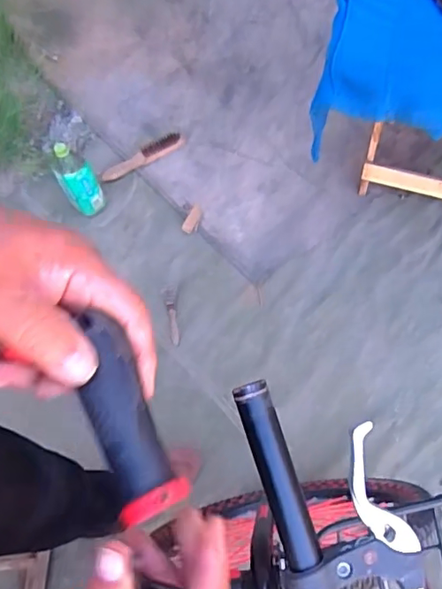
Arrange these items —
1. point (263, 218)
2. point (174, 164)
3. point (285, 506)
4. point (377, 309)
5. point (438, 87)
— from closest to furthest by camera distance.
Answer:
point (285, 506)
point (438, 87)
point (377, 309)
point (263, 218)
point (174, 164)

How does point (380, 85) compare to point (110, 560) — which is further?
point (380, 85)

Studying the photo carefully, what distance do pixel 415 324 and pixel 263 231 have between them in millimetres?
461

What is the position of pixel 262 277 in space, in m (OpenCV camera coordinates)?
(0.111, -0.045, 1.360)

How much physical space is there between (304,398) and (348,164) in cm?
64.2

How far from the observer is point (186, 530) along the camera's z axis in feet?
0.912

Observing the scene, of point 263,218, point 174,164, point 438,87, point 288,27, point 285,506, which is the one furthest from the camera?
point 288,27

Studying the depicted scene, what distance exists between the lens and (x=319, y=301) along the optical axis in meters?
1.306

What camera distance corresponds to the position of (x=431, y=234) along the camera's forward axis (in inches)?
52.03

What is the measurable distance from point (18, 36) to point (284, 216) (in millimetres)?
1129

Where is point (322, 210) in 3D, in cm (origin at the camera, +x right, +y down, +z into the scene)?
(27.3, -22.2, 138.0)

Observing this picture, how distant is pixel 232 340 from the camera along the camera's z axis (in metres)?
1.342

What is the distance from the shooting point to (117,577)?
0.239m

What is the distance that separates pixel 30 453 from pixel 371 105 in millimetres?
828

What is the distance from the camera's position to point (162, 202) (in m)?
1.530

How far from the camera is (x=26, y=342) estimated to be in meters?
0.260

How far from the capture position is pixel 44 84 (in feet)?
5.932

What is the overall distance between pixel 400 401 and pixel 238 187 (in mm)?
717

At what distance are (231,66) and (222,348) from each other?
0.939m

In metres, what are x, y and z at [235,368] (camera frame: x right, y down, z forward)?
(0.042, 0.182, 1.316)

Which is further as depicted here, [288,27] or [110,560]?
[288,27]

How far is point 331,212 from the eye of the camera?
4.525 feet
